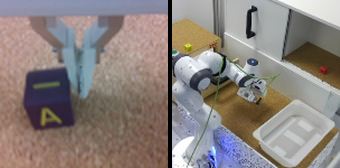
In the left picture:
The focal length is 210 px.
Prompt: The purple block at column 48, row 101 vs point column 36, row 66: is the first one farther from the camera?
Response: No

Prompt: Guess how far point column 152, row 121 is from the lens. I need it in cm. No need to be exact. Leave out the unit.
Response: 17

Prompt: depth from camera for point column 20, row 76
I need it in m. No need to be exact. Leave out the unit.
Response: 0.22

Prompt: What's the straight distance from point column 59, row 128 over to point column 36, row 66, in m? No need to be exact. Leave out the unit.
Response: 0.08

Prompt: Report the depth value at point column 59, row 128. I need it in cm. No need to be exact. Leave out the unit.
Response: 18

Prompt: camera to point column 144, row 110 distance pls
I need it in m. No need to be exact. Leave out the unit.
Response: 0.18

